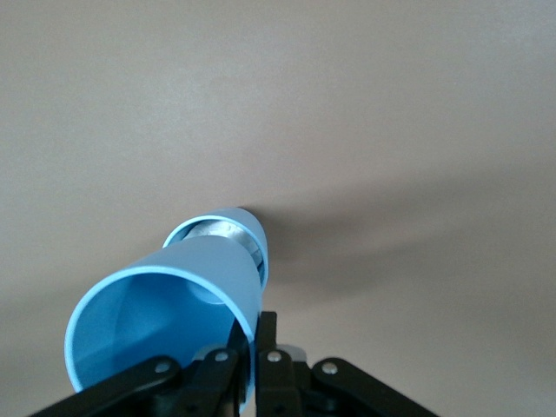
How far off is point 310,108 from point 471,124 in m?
0.157

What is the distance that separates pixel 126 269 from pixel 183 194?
0.222 meters

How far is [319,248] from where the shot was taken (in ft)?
1.134

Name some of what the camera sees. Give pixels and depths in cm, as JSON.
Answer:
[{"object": "standing cup", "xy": [250, 228], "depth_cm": 24.6}]

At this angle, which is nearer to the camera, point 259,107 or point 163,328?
point 163,328

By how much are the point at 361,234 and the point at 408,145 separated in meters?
0.099

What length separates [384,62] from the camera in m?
0.315

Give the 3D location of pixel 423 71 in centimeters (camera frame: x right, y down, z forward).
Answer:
(13.6, -13.1, 31.6)

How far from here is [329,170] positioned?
333mm

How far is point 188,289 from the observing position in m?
0.206

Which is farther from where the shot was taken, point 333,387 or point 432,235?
point 432,235

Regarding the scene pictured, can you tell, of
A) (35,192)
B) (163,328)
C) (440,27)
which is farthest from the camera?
(35,192)

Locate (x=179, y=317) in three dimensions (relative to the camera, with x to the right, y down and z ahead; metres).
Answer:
(-0.056, 0.060, 0.187)

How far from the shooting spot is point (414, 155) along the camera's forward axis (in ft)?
1.079

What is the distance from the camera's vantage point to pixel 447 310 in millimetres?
354

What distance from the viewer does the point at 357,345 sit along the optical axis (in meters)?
0.363

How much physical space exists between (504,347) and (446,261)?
0.120m

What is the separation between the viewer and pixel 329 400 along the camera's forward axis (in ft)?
0.339
